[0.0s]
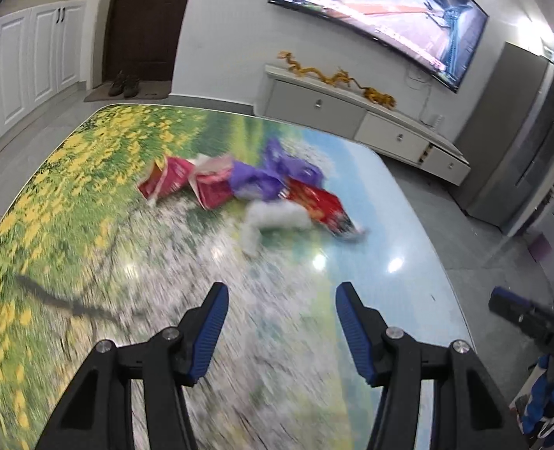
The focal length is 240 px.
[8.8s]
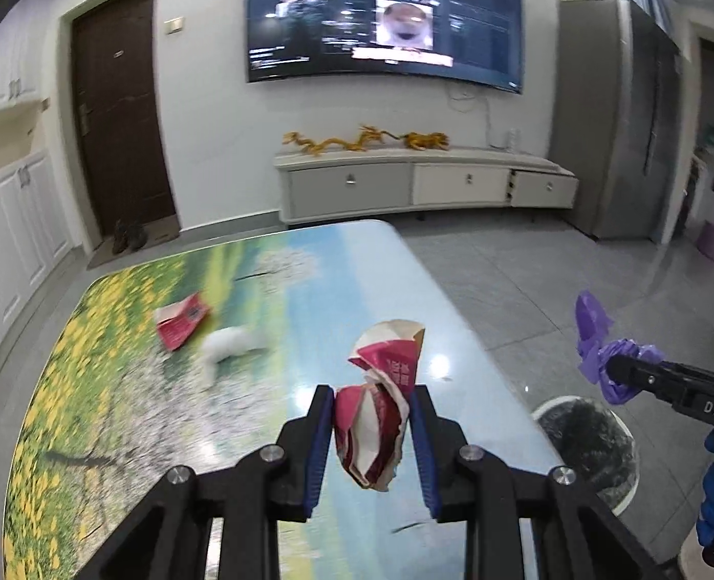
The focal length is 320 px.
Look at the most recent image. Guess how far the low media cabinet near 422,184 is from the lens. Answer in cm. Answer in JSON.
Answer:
{"answer_cm": 148.6}
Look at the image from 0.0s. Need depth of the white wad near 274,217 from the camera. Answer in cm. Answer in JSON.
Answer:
{"answer_cm": 22.0}
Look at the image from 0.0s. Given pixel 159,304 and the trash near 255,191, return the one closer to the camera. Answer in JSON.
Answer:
{"answer": "pixel 159,304"}
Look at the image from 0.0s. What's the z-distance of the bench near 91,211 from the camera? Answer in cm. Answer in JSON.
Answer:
{"answer_cm": 18.9}
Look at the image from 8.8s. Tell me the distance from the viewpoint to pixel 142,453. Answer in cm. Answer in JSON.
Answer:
{"answer_cm": 20.1}
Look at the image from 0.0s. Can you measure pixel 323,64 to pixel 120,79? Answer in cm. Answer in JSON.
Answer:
{"answer_cm": 158.7}
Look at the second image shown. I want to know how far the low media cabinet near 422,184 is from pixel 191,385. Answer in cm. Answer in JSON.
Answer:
{"answer_cm": 145.1}
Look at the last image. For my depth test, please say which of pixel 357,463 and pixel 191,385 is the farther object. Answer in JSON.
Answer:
{"answer": "pixel 191,385"}
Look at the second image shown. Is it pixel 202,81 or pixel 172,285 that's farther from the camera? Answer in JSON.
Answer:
{"answer": "pixel 202,81"}
